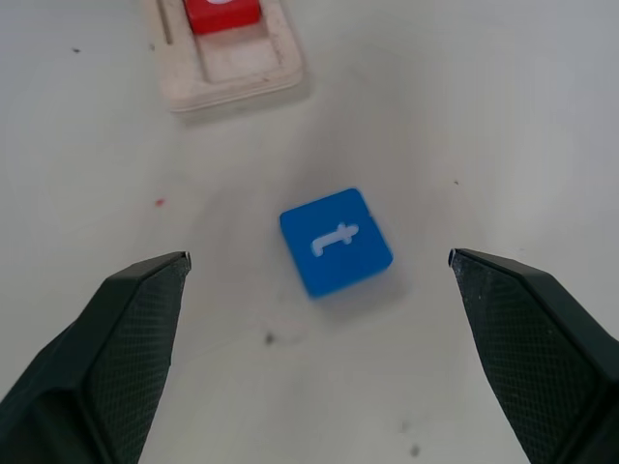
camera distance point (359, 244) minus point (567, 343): 3 in
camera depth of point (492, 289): 3 in
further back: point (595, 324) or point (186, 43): point (186, 43)
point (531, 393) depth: 3 in
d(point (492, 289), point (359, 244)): 3 in
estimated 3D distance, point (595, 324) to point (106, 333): 3 in
